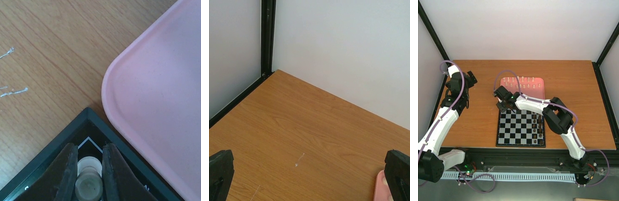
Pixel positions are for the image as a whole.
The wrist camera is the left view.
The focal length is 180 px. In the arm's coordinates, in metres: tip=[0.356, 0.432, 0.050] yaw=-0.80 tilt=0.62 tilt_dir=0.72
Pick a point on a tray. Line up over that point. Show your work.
Tray: pixel (172, 94)
Going straight down, the gripper lands at: (90, 148)
Error right in the image ≈ 0.062 m
Error up in the image ≈ 0.037 m
Image right, in the arm's axes = (cos(yaw), sin(yaw)) = (cos(-0.80), sin(-0.80)) = (0.697, -0.717)
Image up, in the arm's axes = (-sin(yaw), cos(yaw)) = (0.717, 0.697)
Move = error right × image right + error up × image up = 0.062 × (0.697, -0.717) + 0.037 × (0.717, 0.697) = (0.070, -0.019) m
Goal = tip + move = (0.356, 0.432) + (0.070, -0.019) = (0.426, 0.413) m
Distance to move = √(0.070² + (-0.019)²) = 0.073 m
Lined up before moving (within 0.02 m)? 0.073 ≥ 0.02, so no
